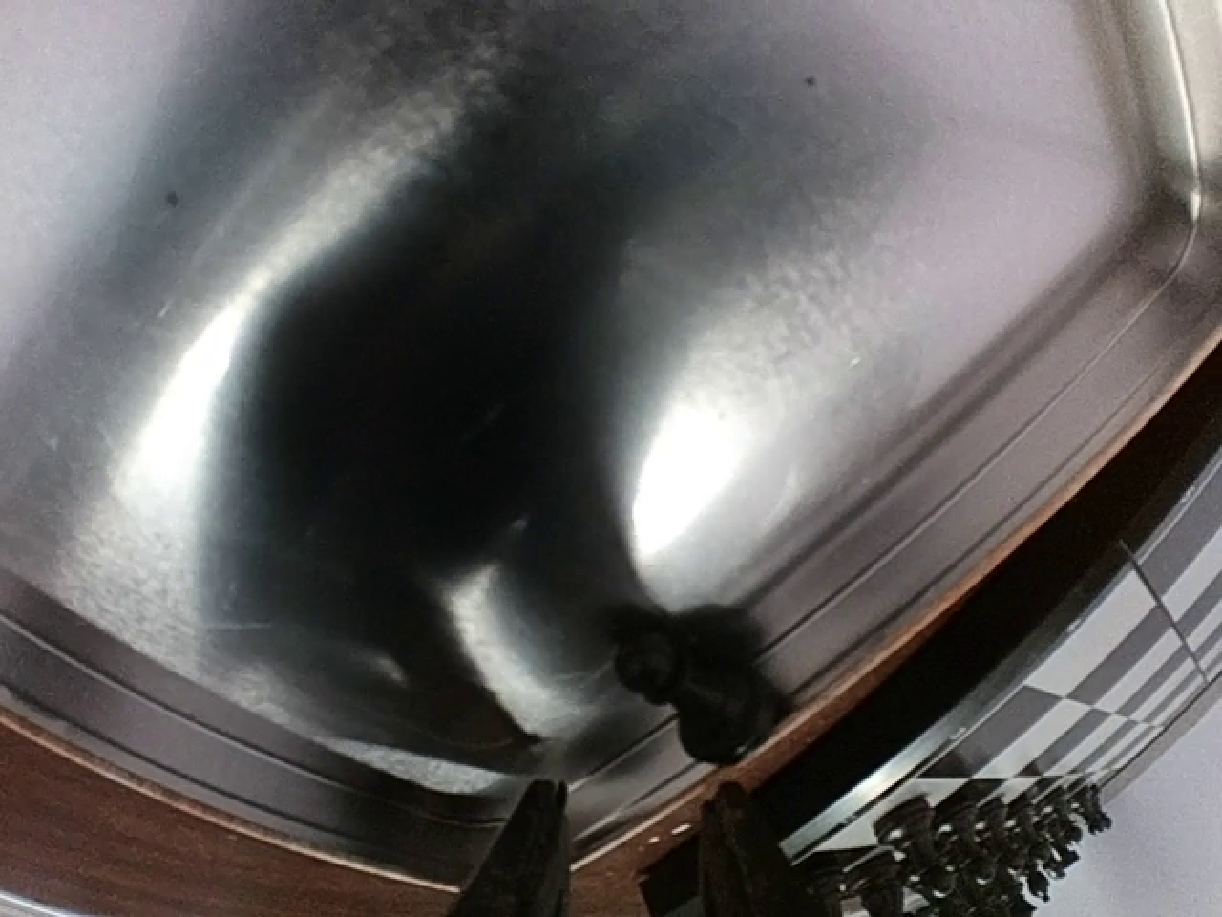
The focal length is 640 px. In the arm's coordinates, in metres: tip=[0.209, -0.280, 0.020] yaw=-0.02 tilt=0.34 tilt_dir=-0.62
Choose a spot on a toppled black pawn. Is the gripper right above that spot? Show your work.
Toppled black pawn: pixel (728, 707)
Going straight down, the gripper lands at: (622, 771)
Error right in the image ≈ 0.015 m
Error up in the image ≈ 0.020 m
Image right, in the arm's axes = (cos(yaw), sin(yaw)) = (cos(-0.02), sin(-0.02)) = (1.000, -0.020)
Image up, in the arm's axes = (-sin(yaw), cos(yaw)) = (0.020, 1.000)
Move = error right * image right + error up * image up = 0.015 * (1.000, -0.020) + 0.020 * (0.020, 1.000) = (0.015, 0.020) m
Target = tip + move = (0.209, -0.280) + (0.015, 0.020) = (0.224, -0.260) m
Length of the move = sqrt(0.015^2 + 0.020^2) = 0.025 m
Lined up (within 0.02 m)? 0.025 >= 0.02, so no
